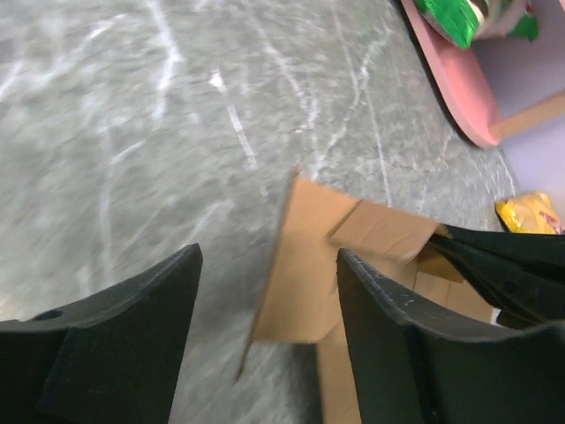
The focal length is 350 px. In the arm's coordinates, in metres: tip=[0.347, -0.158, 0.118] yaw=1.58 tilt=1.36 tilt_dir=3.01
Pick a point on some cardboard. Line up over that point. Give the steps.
Cardboard: pixel (298, 311)
Where the gripper would land: (185, 295)
Offset right in the picture ≈ 0.045 m
Offset up in the picture ≈ -0.013 m
Picture right, in the arm's axes = (cos(yaw), sin(yaw)) = (cos(1.58), sin(1.58)) = (-0.009, 1.000)
Picture up, in the arm's axes = (-sin(yaw), cos(yaw)) = (-1.000, -0.009)
Move = offset right × picture right + offset up × picture up = 0.045 × (-0.009, 1.000) + (-0.013) × (-1.000, -0.009) = (0.013, 0.045) m
Target = tip + move = (0.347, -0.158) + (0.013, 0.045) = (0.360, -0.113) m
Distance to move = √(0.013² + 0.045²) = 0.047 m
Already lined up (within 0.02 m)? 0.047 ≥ 0.02, so no
